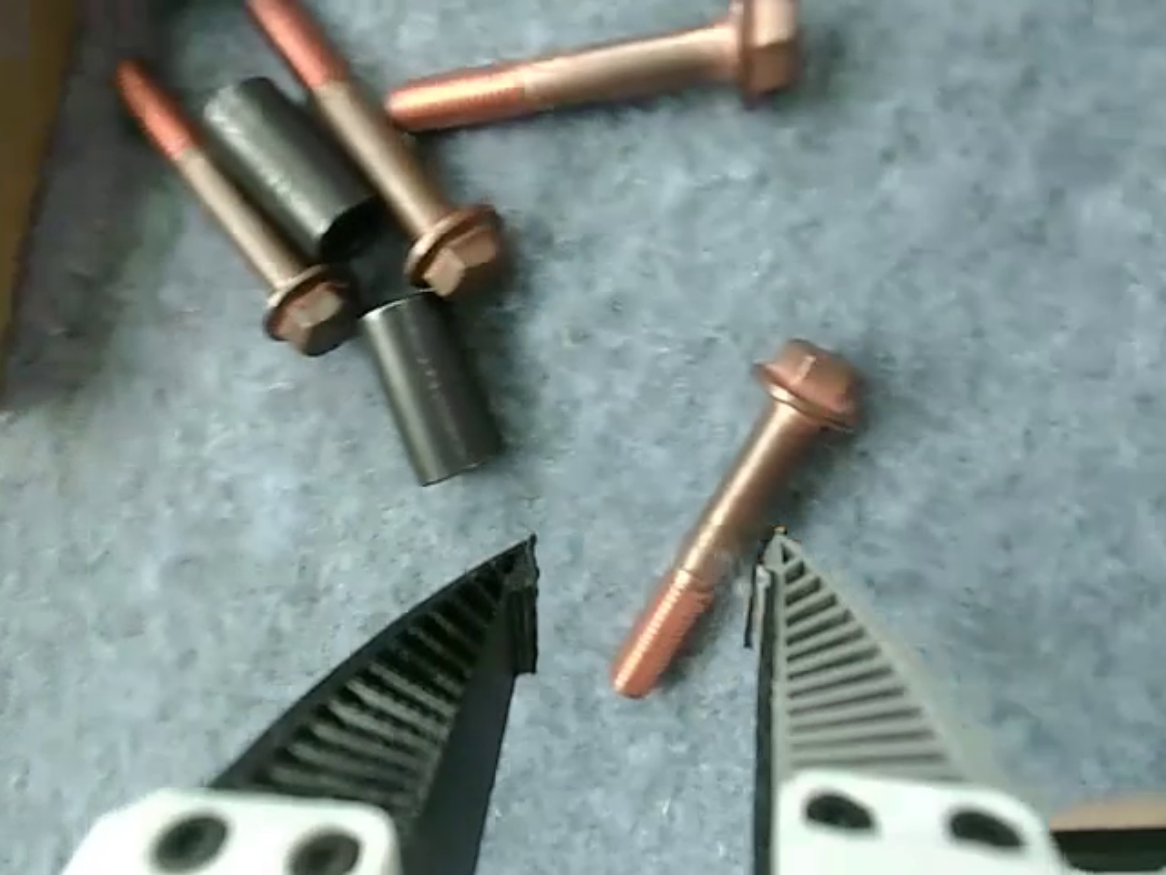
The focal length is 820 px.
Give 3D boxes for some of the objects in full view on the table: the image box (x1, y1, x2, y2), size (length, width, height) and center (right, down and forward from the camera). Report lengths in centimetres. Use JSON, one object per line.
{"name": "copper flange bolt", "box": [612, 339, 858, 698], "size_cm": [7.5, 1.6, 1.6], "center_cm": [2.4, 1.7, 15.0]}
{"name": "black metal cylinder", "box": [202, 77, 384, 262], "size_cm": [3.7, 1.8, 1.5], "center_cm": [-5.4, -5.1, 15.9]}
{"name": "copper flange bolt", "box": [117, 60, 355, 355], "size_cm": [7.3, 1.6, 1.7], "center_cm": [-7.2, -4.6, 16.3]}

